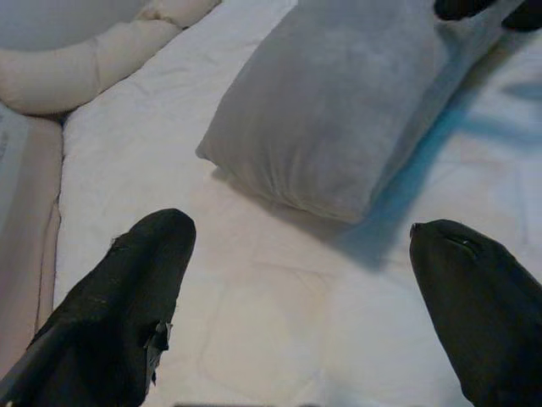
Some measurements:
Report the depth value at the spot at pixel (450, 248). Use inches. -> 3.2 inches
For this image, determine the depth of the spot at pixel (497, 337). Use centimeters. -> 6.6 centimeters
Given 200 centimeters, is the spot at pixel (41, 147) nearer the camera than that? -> yes
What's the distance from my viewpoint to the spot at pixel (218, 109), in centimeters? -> 36.7 centimeters
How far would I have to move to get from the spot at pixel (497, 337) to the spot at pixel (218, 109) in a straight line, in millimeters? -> 341 millimeters
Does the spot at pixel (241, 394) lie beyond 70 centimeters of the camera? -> no
